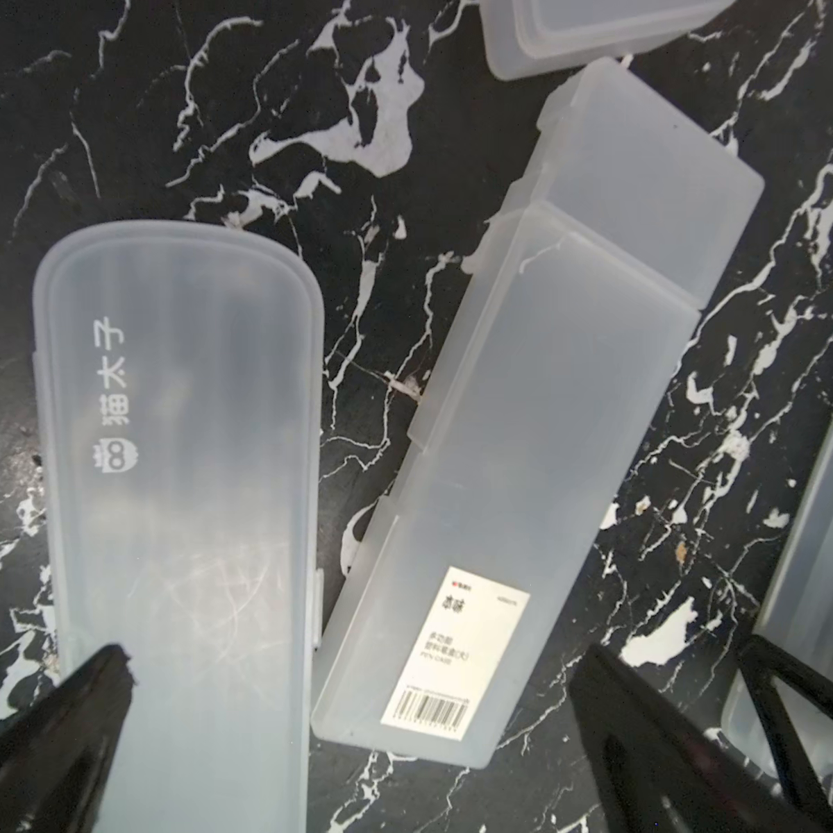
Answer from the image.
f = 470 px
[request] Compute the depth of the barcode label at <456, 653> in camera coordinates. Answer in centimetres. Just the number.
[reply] 15.3
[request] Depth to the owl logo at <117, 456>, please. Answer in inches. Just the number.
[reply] 5.0
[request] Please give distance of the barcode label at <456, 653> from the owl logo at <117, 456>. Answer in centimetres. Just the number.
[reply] 12.0
